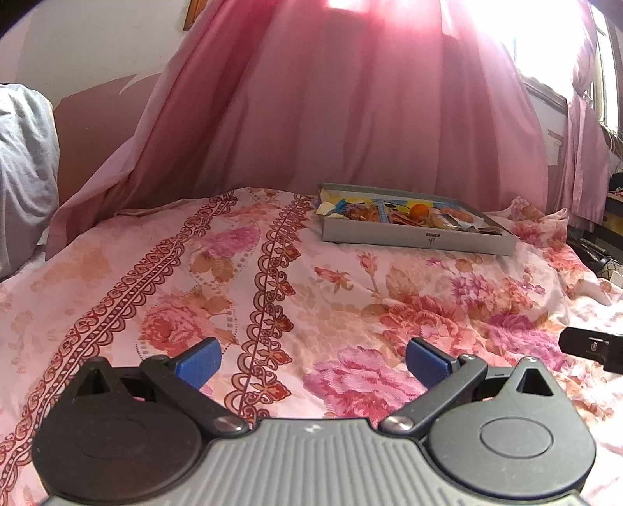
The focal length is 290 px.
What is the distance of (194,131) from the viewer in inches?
21.71

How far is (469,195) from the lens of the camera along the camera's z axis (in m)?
0.719

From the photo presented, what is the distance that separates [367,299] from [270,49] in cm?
53.3

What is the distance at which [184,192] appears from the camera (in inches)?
25.05

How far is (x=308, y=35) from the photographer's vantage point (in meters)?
0.507

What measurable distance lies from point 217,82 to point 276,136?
0.633 ft

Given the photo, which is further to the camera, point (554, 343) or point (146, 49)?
point (146, 49)

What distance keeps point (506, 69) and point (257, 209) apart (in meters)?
0.675

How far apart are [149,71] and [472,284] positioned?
0.949 m

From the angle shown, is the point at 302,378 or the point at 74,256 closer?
the point at 302,378

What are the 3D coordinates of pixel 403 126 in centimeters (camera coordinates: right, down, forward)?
(22.4, -36.1, 63.3)

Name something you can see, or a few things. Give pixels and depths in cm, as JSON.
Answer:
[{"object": "small orange fruit", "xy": [419, 210], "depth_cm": 46.2}]

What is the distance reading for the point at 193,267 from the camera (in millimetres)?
352

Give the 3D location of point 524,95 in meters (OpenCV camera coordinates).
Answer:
(0.509, -0.424, 0.459)

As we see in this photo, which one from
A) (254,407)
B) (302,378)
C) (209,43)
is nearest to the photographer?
(254,407)

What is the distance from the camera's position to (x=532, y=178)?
0.526 m

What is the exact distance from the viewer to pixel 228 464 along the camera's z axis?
0.154 ft

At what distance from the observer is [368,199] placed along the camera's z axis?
0.617 meters
